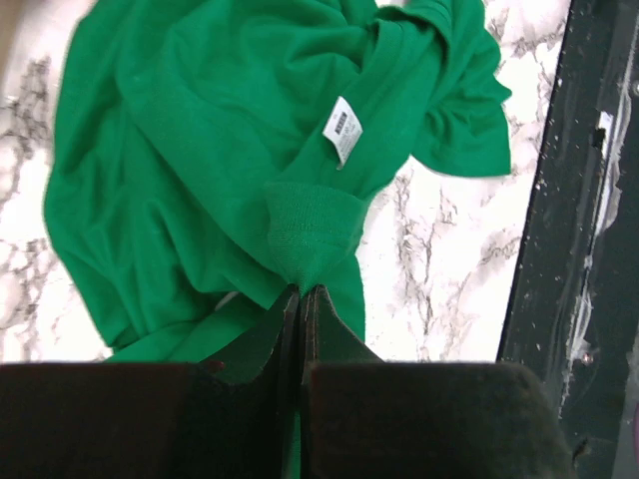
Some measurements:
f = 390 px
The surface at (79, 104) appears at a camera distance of 0.243 m.
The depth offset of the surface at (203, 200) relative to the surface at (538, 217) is -0.116 m.
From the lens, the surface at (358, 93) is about 0.233 m away.
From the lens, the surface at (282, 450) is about 0.069 m away.
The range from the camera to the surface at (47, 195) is 0.237 m.
